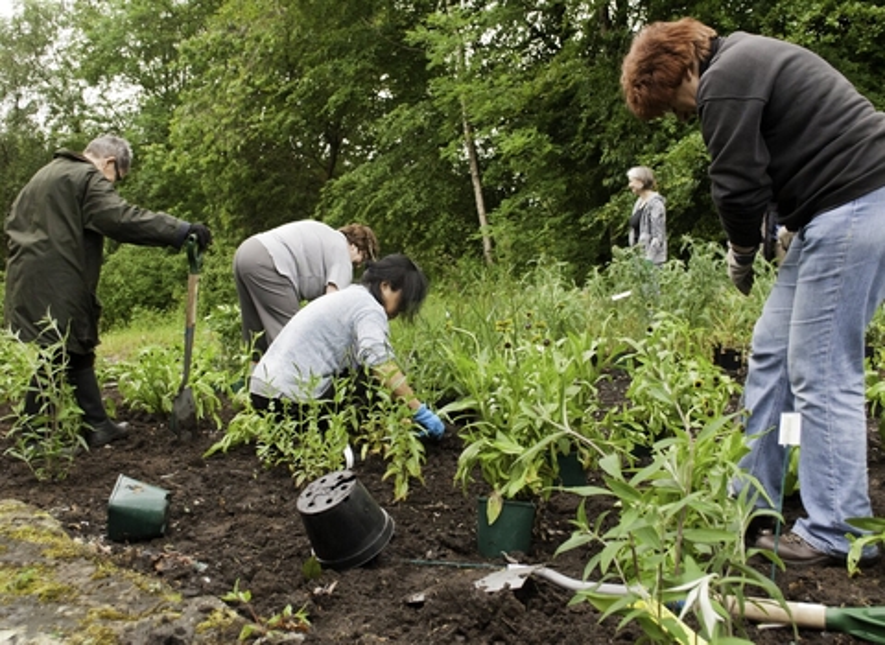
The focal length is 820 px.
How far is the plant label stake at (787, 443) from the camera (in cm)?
184.6
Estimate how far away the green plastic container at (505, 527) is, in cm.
245.1
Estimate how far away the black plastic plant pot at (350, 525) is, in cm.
239.3
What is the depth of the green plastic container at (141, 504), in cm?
270.9
